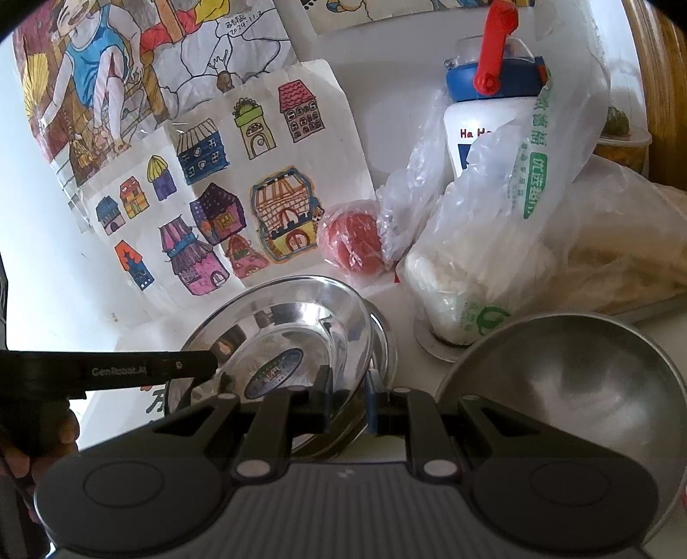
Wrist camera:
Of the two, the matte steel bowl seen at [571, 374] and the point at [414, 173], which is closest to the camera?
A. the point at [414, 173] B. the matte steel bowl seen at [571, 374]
B
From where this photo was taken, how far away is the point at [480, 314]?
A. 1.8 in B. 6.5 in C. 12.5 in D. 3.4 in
B
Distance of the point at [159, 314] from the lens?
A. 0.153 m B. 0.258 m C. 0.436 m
C
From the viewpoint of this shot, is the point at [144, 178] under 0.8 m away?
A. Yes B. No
A
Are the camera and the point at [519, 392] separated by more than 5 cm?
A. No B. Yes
B
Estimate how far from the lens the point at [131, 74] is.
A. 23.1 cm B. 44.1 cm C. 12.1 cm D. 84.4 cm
A
